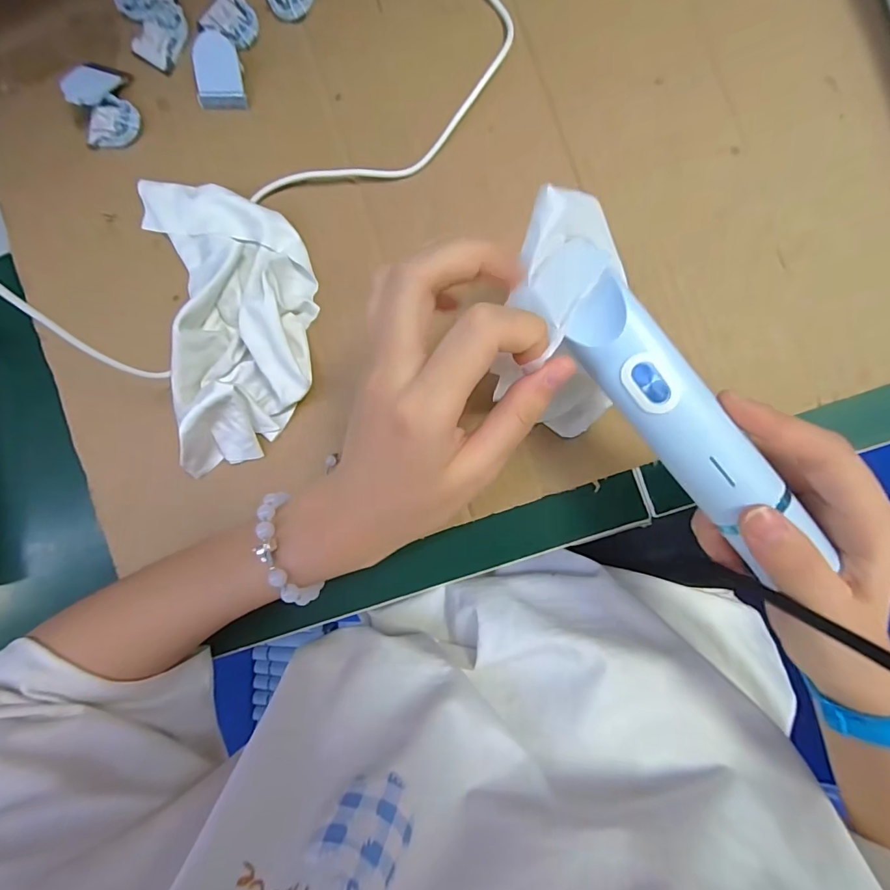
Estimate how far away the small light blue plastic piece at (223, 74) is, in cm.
27.3
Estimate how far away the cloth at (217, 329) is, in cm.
26.1
